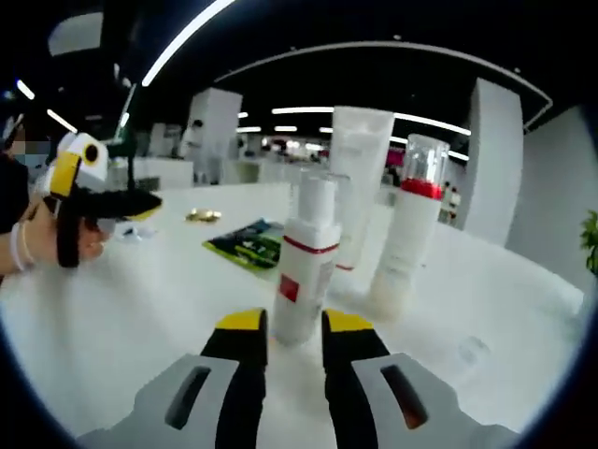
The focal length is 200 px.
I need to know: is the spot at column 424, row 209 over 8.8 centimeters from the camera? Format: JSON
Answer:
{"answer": true}
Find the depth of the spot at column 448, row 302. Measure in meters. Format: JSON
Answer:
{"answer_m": 0.197}
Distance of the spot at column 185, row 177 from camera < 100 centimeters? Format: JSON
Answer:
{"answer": false}
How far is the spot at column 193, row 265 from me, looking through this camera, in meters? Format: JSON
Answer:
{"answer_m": 0.217}
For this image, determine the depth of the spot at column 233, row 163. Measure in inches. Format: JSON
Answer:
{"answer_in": 128.8}
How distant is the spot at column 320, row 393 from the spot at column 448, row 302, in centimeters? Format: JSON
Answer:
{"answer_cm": 21.5}
